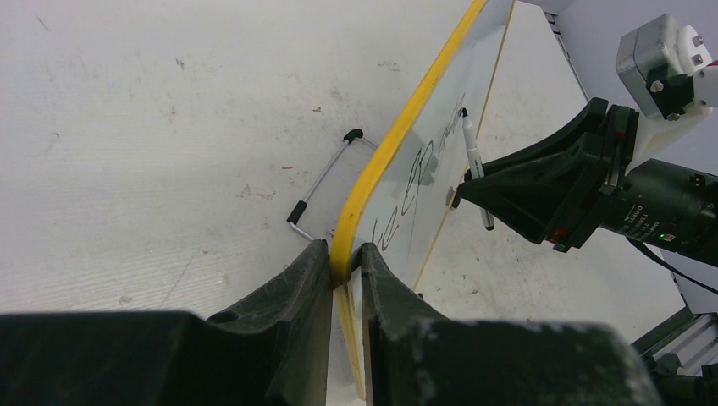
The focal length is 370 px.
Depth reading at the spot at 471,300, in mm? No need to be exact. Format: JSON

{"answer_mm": 456}

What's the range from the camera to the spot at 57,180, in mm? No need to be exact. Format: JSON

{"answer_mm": 301}

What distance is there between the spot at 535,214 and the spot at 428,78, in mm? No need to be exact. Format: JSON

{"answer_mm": 179}

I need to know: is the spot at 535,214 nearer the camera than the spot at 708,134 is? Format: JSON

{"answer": true}

